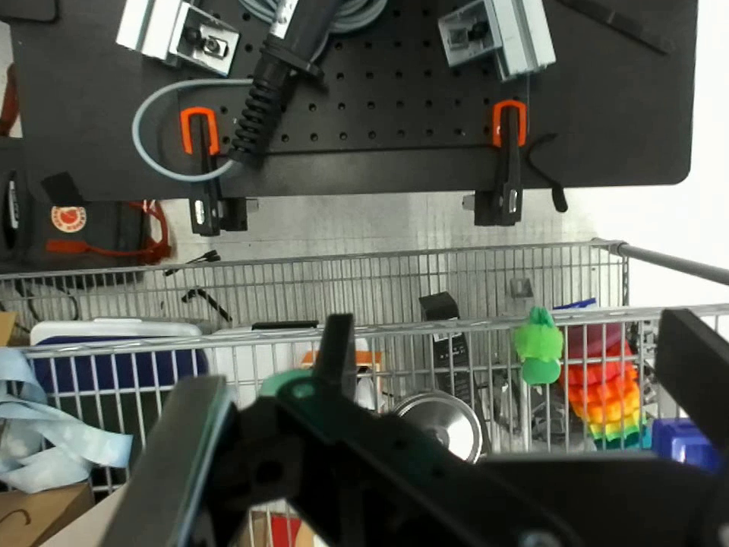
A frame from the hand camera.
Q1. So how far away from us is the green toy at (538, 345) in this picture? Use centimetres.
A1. 52.9 cm

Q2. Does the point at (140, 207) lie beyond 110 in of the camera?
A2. no

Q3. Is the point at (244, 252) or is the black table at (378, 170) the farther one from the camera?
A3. the point at (244, 252)

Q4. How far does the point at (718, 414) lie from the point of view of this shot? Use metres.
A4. 0.122 m

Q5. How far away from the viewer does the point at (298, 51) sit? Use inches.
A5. 18.0 in

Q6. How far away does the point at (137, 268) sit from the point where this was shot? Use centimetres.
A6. 122.4 cm

